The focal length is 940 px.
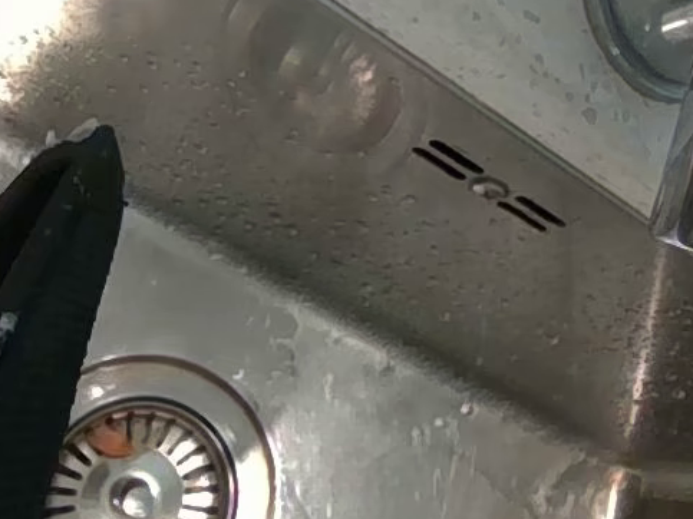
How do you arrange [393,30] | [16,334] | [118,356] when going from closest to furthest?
1. [16,334]
2. [393,30]
3. [118,356]

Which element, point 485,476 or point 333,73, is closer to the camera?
point 333,73

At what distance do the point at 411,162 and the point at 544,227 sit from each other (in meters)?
0.045

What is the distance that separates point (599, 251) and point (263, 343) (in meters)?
0.196

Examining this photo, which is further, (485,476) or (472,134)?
(485,476)

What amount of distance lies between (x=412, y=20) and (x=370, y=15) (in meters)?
0.010

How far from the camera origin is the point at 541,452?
0.507m

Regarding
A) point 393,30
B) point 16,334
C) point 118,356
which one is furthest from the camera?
point 118,356

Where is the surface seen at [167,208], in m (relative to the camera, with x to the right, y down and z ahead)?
(-0.075, -0.022, 0.402)

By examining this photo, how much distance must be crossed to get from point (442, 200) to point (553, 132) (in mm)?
59

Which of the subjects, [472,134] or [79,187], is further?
[472,134]

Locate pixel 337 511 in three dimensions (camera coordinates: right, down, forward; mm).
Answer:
(-3, 117, 449)

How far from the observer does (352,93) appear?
0.808ft

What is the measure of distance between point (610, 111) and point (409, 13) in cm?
6.3

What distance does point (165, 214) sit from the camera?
0.406 metres

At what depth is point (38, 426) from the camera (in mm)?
92

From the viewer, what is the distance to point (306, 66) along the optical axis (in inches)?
9.56

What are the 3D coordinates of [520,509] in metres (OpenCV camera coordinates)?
(0.093, 0.132, 0.499)

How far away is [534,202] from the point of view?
26.6 cm

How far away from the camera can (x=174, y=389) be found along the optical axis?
415 millimetres

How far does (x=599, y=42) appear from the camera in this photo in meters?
0.237

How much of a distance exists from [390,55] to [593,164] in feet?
0.206

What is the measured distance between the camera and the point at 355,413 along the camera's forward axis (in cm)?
45.6
